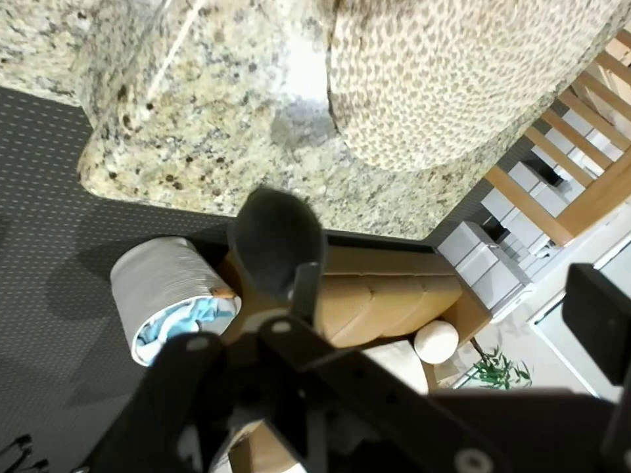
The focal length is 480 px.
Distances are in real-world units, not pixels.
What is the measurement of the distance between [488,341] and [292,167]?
13.449ft

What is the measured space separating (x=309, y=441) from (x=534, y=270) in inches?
146.93

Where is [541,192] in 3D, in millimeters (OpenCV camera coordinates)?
(1553, -306, 3189)

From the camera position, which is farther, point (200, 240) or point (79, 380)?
point (79, 380)

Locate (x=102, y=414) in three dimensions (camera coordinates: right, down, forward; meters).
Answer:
(-1.125, 0.951, 2.676)

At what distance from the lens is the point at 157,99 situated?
0.313 metres

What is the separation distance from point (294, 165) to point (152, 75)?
0.497 feet

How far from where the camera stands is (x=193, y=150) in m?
0.358

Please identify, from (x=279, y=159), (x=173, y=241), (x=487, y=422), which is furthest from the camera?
(x=173, y=241)

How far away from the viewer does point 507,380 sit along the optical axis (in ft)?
11.939

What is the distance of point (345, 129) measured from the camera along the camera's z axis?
422mm

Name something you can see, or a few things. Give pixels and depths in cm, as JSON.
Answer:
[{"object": "speckled counter", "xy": [216, 151], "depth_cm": 36.9}]

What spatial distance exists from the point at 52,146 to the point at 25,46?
1164 millimetres

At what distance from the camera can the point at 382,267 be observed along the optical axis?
2.425 metres

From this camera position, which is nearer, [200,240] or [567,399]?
[567,399]

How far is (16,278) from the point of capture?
5.553 ft

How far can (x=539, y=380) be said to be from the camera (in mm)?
4014

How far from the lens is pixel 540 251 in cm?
342.0
